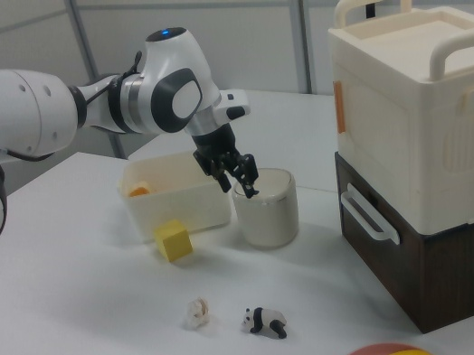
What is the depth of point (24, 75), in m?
0.652
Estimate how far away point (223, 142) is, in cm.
100.5
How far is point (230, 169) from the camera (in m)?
1.048
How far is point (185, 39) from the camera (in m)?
0.882
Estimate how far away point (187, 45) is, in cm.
88.5
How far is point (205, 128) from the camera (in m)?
0.968
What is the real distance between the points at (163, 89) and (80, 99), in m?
0.128
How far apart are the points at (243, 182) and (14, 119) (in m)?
0.500
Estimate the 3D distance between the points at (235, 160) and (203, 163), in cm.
9.8
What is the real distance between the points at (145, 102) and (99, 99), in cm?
9.3
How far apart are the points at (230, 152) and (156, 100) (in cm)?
21.5
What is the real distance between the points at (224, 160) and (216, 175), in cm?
6.8
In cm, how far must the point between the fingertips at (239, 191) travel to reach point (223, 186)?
3.4
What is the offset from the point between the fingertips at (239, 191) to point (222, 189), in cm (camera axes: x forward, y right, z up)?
0.6, -3.4, 0.6
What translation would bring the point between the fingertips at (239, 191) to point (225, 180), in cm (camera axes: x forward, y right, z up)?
0.6, -2.8, 2.4
